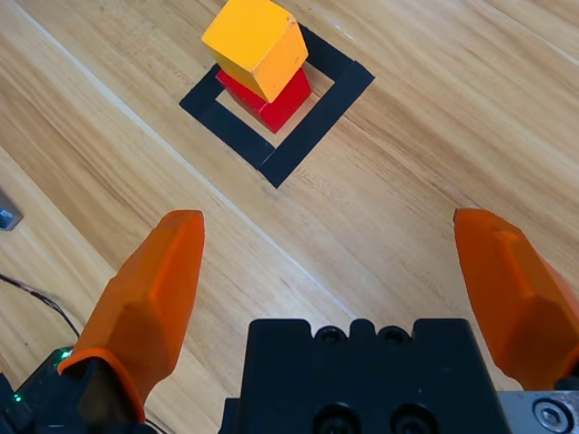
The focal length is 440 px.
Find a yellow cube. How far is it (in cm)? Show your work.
Position in the image: (254, 41)
Endpoints: (219, 14), (297, 71)
Span in pixels = √((297 - 219)² + (71 - 14)²) = 97 px
Real span ≈ 5.3 cm
Depth = focal length · real span / span in pixels = 440 · 5.3 / 97 = 24.0 cm
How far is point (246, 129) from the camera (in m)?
0.310
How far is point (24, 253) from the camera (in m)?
0.322
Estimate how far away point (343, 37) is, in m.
0.310
